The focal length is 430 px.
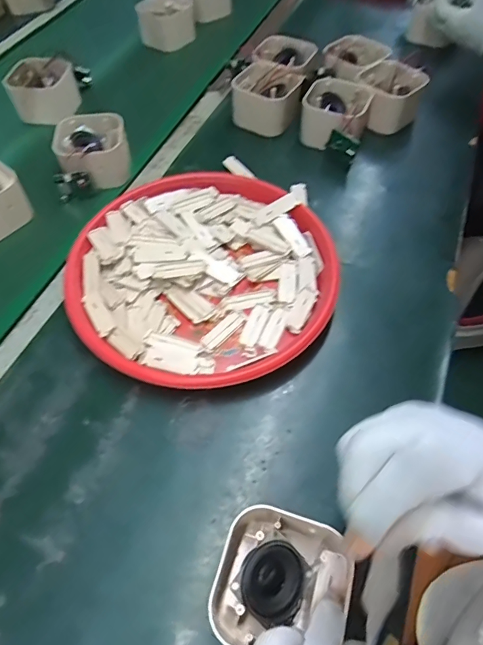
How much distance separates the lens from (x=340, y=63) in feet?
2.224

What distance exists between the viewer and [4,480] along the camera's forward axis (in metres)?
0.382

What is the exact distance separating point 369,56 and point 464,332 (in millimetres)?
759

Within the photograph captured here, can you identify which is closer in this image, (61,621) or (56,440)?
(61,621)

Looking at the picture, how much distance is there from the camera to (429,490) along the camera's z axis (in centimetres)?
21.0

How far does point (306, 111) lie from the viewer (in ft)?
2.006

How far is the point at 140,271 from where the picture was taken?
0.475m

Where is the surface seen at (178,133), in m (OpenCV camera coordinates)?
(-0.096, -0.290, 0.666)

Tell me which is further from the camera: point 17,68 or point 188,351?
point 17,68

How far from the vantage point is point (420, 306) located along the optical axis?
0.490m

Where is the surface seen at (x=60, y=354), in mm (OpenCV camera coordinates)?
(-186, 33, 446)

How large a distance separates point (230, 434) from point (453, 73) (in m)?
0.839

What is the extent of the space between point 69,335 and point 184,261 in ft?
0.478

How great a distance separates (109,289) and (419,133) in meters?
0.510

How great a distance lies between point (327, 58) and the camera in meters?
0.693

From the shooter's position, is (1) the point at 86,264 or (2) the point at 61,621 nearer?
(2) the point at 61,621

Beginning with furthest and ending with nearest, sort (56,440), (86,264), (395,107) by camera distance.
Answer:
(395,107) → (86,264) → (56,440)

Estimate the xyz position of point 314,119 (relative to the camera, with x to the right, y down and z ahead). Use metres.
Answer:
(0.101, -0.283, 0.606)

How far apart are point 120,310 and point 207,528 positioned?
0.754 ft

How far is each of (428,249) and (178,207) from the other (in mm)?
310

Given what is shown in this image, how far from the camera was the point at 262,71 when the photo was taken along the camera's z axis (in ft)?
2.136

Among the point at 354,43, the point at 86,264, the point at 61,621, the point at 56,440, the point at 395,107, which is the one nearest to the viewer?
the point at 61,621

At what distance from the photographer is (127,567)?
0.346 meters
